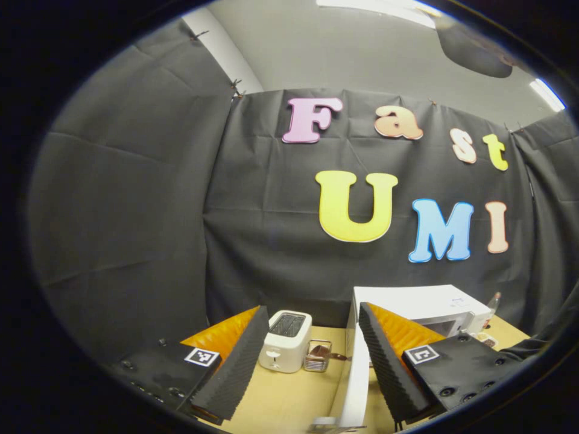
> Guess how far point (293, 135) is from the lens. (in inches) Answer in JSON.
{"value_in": 34.1}
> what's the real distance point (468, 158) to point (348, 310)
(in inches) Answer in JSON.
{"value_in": 42.8}
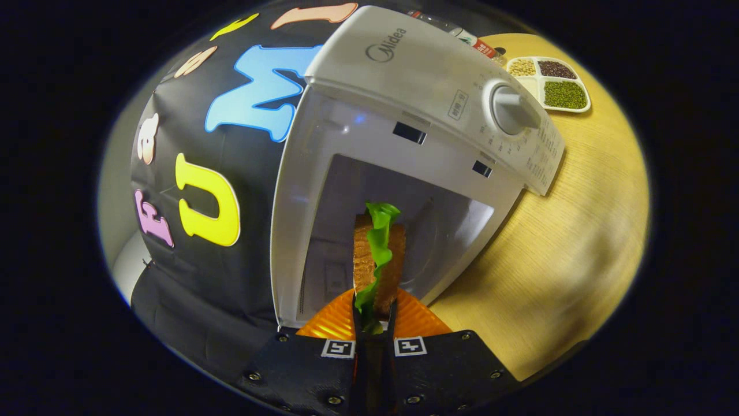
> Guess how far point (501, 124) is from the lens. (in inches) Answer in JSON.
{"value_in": 3.2}
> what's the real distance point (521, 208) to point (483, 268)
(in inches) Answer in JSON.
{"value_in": 4.1}
